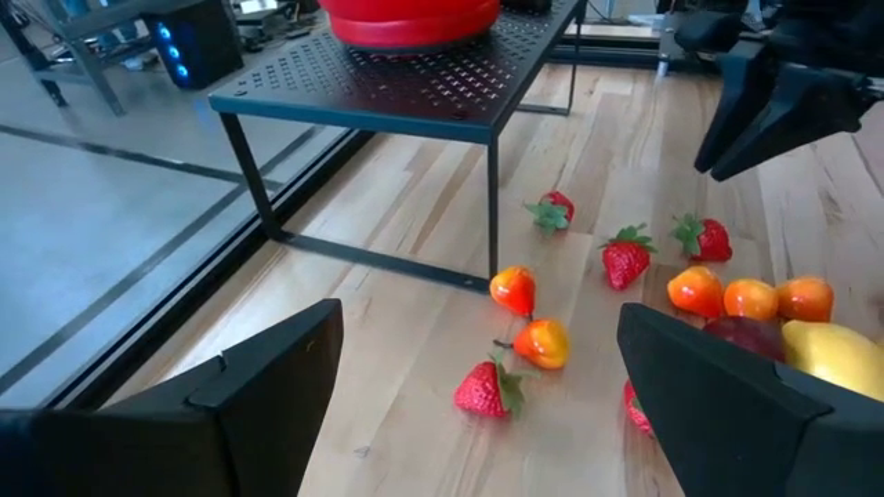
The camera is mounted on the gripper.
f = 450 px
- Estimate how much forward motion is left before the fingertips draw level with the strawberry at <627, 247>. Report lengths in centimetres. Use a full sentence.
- The forward distance from the fingertips along the gripper's axis to the strawberry at <627, 247> is 21.1 cm.
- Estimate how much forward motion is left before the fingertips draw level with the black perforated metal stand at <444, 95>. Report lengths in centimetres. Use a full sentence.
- The forward distance from the fingertips along the gripper's axis to the black perforated metal stand at <444, 95> is 20.8 cm.
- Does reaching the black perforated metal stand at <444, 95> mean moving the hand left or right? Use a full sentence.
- To grasp the black perforated metal stand at <444, 95>, the jaws have to slide left.
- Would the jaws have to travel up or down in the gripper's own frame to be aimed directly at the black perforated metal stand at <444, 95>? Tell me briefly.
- Move the gripper up.
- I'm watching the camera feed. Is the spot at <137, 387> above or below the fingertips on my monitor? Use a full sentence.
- The spot at <137, 387> appears below the fingertips in the frame.
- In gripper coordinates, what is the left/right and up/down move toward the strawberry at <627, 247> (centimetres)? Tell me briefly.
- Shift 12.3 cm to the right and 5.3 cm down.
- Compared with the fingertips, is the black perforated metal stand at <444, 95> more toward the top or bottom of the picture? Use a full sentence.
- The black perforated metal stand at <444, 95> is nearer the top of the picture than the fingertips.
